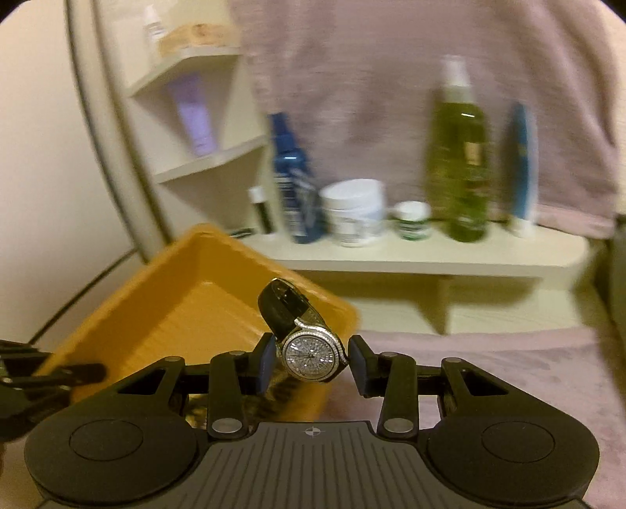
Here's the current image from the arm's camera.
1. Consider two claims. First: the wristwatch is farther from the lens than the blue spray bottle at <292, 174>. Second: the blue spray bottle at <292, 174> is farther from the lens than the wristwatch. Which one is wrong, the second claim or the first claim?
the first claim
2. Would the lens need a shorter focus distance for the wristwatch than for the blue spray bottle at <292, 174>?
yes
